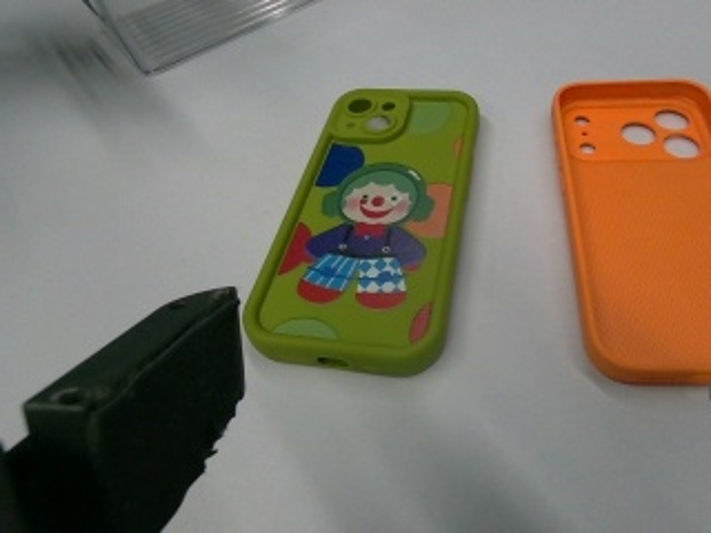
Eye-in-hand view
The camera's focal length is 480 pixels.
1. To grasp the green case @ 347,303, what opening width is needed? Report lengths in cm.
To grasp the green case @ 347,303, the gripper must open about 7.5 cm.
2. So how far away from us is the green case @ 347,303 in this picture? Report lengths in cm.
Measured from the camera, the green case @ 347,303 is 17.9 cm away.
3. how far between the orange case @ 672,238 and the green case @ 347,303
Report lengths in cm.
Going straight from the orange case @ 672,238 to the green case @ 347,303 covers 13.1 cm.
4. Camera-to-orange case @ 672,238 range? Report lengths in cm.
Relative to the camera, the orange case @ 672,238 sits at a depth of 19.4 cm.
